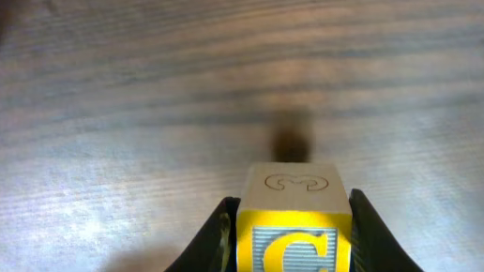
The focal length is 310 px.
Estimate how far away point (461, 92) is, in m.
0.106
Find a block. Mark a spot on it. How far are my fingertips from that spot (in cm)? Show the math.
Where the fingertips would meet: pixel (283, 213), depth: about 9.5 cm
Block: pixel (295, 216), depth: about 7.7 cm
Forward = object depth - fingertip depth = 7.7 - 9.5 = -1.8 cm
Right of the fingertips: about 0.3 cm
Down from the fingertips: about -0.6 cm
Straight-line distance = sqrt(forward^2 + right^2 + down^2) = sqrt((-1.8)^2 + 0.3^2 + (-0.6)^2) = 1.9 cm
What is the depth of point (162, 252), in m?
0.129
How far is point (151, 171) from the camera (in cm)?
11.6
